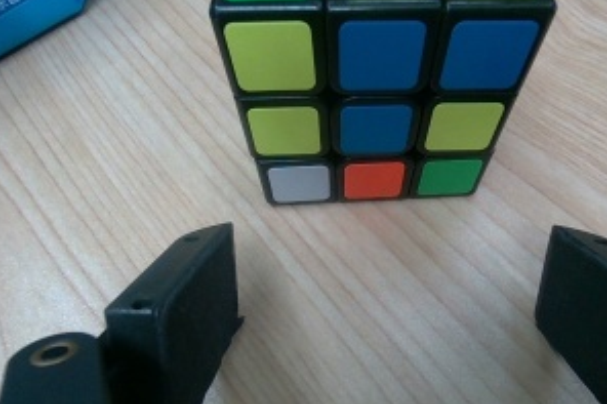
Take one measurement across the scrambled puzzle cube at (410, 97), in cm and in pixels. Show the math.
True span: about 5.4 cm
Opposite edges: (234, 97), (515, 97)
Apparent span = 515 - 234 = 281 px
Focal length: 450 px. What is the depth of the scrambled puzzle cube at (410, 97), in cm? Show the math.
Distance from the camera = focal length * true span / apparent span = 450 * 5.4 / 281 = 8.6 cm
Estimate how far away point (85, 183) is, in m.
0.12
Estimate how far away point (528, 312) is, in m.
0.10
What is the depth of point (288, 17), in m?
0.07
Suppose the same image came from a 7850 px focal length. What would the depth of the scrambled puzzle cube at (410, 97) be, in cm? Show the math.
Distance from the camera = focal length * true span / apparent span = 7850 * 5.4 / 281 = 150.9 cm
